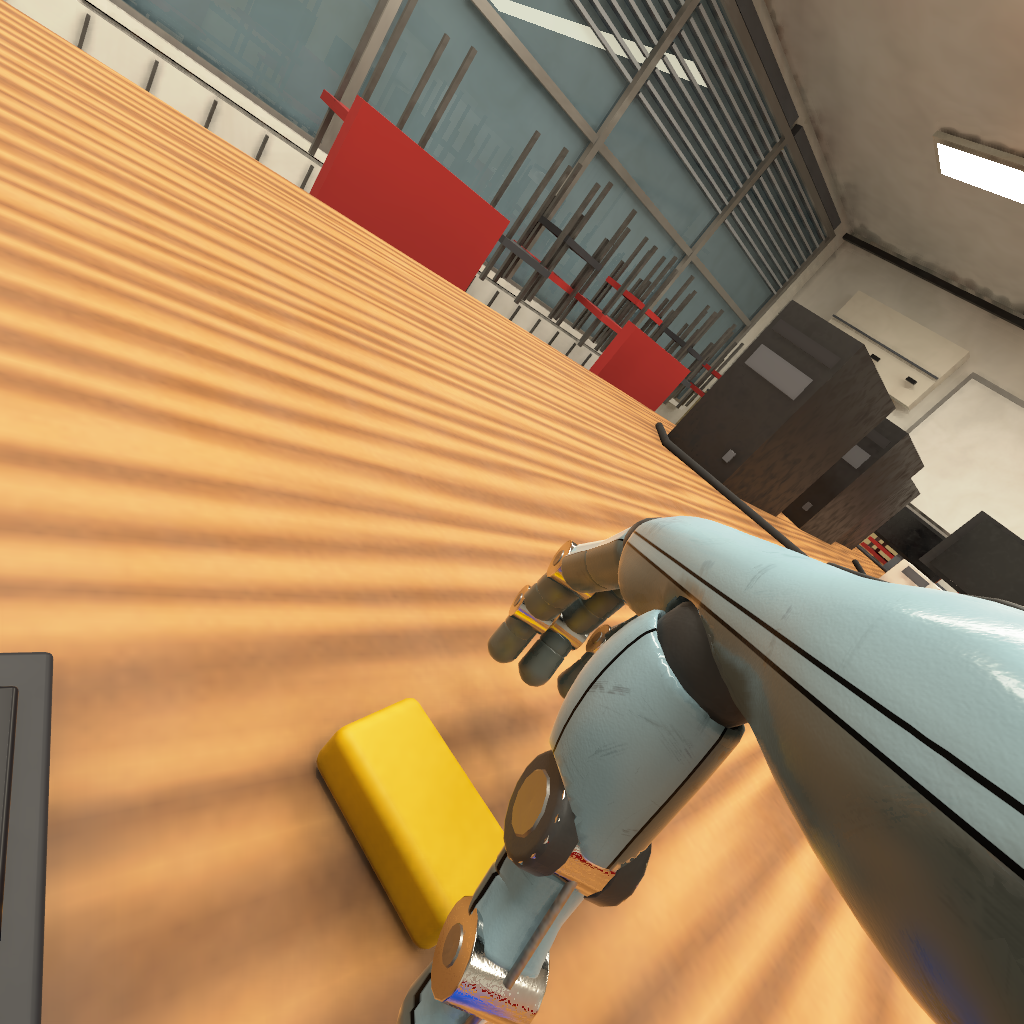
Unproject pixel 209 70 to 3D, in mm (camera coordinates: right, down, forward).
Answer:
(-1645, -2401, 2951)

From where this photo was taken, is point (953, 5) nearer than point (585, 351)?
Yes

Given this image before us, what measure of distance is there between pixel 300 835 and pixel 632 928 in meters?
0.14

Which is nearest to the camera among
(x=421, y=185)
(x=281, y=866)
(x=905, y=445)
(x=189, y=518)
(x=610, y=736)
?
(x=610, y=736)

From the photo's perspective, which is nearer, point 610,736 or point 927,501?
point 610,736

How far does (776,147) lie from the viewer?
505.0cm

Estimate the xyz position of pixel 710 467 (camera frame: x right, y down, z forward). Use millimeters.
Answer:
(523, -117, 1430)

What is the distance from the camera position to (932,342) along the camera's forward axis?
5.63 meters

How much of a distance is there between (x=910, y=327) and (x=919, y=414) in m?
0.93

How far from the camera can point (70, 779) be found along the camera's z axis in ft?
0.47

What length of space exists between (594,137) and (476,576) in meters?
4.89

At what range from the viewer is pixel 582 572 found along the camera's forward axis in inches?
7.34

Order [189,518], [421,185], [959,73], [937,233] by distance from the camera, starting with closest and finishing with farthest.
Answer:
[189,518] → [421,185] → [959,73] → [937,233]

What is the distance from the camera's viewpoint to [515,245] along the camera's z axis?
298.0 cm

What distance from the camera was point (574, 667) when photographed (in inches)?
9.45

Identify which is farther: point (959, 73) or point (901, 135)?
point (901, 135)

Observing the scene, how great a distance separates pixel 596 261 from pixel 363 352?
335.8cm

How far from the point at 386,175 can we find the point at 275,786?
1.40 meters

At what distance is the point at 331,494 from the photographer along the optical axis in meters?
0.32

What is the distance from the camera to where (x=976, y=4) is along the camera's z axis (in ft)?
9.66

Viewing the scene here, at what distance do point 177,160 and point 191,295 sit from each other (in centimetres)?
35.2

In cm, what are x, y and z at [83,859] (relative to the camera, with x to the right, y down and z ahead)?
(-10.6, 8.6, 13.4)

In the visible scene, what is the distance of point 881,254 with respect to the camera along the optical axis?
6175 millimetres
